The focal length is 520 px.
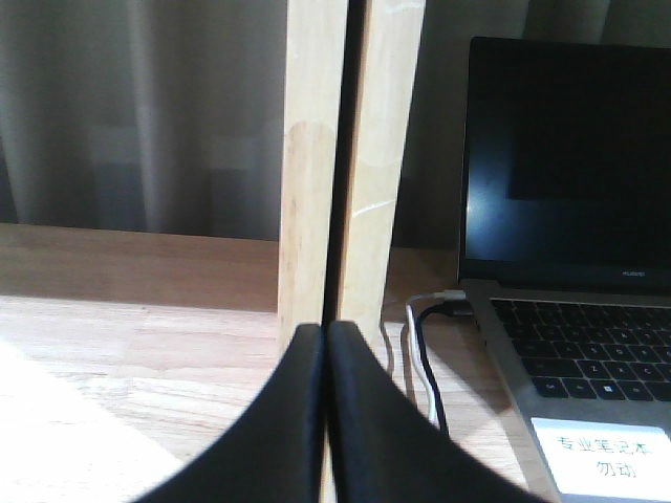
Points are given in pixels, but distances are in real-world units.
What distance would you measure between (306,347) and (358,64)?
9.4 centimetres

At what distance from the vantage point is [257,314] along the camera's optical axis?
400 mm

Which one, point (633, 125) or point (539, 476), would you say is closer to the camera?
point (539, 476)

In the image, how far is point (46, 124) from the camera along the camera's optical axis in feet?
1.697

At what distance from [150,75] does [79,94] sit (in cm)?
7.2

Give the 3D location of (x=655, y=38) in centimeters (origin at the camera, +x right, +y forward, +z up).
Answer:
(30.5, 48.1, 17.5)

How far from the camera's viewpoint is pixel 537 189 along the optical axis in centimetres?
44.5

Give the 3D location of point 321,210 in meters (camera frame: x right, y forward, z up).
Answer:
(-0.001, 0.174, 0.006)

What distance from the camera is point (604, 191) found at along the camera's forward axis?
44.5 centimetres

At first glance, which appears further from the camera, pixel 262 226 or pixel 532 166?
pixel 262 226

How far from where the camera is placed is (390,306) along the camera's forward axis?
1.387 feet

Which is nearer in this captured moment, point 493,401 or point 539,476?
point 539,476

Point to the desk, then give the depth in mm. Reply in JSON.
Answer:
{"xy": [115, 357], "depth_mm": 341}

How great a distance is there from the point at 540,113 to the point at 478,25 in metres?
0.103

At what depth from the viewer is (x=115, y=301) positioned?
1.307ft

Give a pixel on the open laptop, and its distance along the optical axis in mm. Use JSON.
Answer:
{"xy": [570, 209], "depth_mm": 446}

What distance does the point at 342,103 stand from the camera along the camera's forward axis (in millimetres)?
171

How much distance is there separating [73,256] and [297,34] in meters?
0.380

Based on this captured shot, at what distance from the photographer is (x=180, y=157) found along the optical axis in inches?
21.26
